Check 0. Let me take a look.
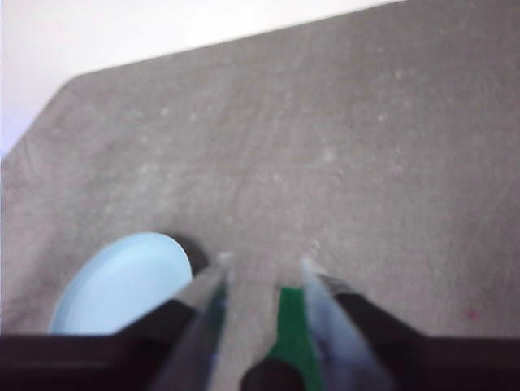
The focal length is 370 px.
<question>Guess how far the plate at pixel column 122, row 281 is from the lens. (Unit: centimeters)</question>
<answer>48.2 centimetres</answer>
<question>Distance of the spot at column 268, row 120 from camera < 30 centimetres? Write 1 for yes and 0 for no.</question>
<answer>0</answer>
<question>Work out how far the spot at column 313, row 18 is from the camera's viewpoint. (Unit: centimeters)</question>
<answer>68.2 centimetres</answer>
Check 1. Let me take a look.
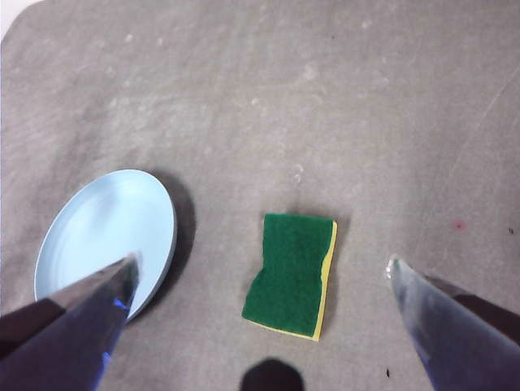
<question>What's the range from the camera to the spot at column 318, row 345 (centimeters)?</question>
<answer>31.5 centimetres</answer>
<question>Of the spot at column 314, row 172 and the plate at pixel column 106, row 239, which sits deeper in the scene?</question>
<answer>The plate at pixel column 106, row 239</answer>
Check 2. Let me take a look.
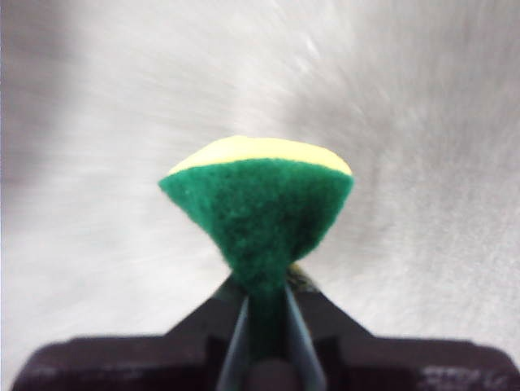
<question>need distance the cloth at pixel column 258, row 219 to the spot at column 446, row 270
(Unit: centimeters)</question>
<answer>14.4 centimetres</answer>
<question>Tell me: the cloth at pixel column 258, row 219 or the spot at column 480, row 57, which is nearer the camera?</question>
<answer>The cloth at pixel column 258, row 219</answer>
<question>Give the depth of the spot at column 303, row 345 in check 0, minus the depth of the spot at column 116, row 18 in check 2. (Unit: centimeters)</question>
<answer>11.4 centimetres</answer>
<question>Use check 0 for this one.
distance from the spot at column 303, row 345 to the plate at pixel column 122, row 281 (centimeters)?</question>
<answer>27.1 centimetres</answer>
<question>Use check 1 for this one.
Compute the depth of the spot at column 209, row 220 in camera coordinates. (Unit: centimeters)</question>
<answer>41.3 centimetres</answer>
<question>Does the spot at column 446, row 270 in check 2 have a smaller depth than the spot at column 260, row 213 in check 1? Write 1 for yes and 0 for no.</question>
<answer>1</answer>
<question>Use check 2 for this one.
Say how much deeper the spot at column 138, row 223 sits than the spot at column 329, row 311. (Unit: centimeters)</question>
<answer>13.0 centimetres</answer>
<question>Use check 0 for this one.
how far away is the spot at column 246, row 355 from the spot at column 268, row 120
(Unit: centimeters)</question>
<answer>34.2 centimetres</answer>
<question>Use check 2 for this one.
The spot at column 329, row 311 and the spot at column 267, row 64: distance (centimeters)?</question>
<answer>15.4 centimetres</answer>
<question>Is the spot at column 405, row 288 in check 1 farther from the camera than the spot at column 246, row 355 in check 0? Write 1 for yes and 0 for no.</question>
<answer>0</answer>
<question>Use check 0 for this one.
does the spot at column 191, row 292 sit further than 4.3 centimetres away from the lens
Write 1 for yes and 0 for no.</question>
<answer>1</answer>
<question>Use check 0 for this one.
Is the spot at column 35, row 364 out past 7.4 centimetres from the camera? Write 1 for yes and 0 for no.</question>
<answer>0</answer>
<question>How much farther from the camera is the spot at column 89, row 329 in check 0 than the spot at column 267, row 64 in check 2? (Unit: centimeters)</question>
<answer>24.6 centimetres</answer>
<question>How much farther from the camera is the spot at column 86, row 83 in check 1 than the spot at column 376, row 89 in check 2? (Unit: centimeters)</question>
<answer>43.1 centimetres</answer>
